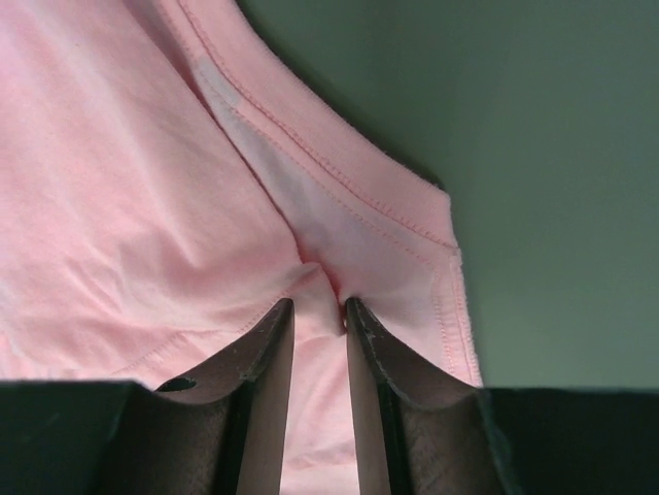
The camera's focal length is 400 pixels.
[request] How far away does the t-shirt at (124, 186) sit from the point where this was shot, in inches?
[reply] Its depth is about 5.7 in.
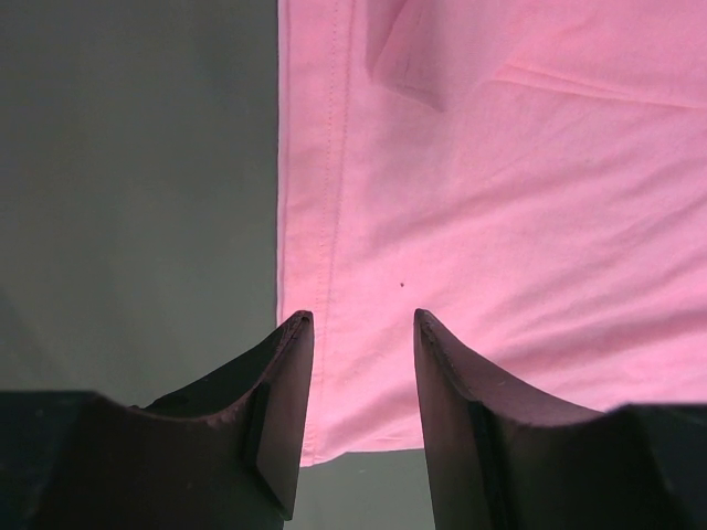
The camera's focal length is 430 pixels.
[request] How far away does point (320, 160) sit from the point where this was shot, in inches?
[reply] Its depth is about 7.1 in.
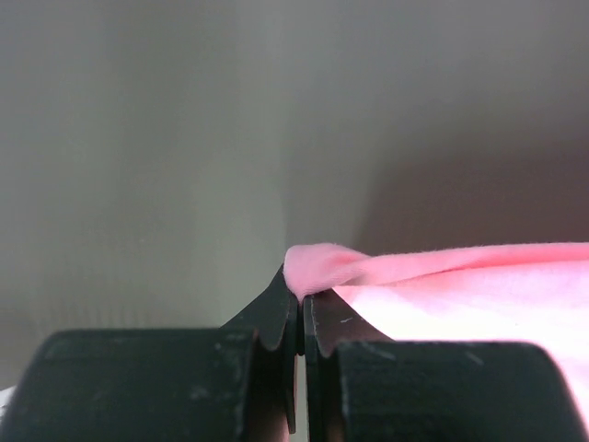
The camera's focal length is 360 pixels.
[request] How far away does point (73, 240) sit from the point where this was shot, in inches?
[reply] Its depth is about 10.9 in.
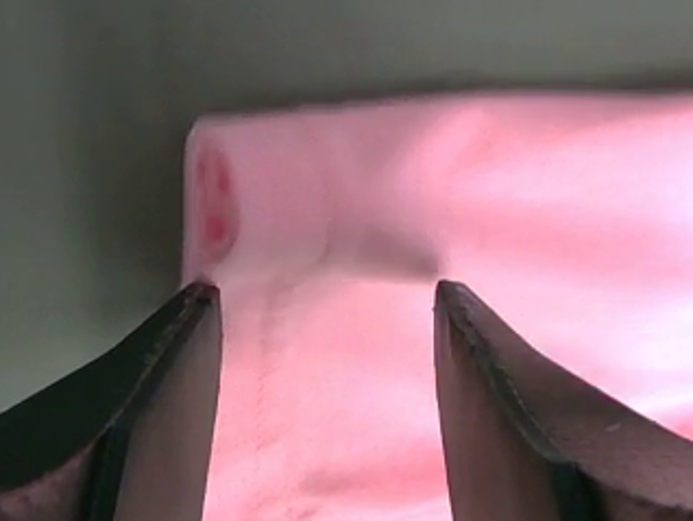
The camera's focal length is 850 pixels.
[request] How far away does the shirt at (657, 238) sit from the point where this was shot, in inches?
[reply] Its depth is about 7.6 in.
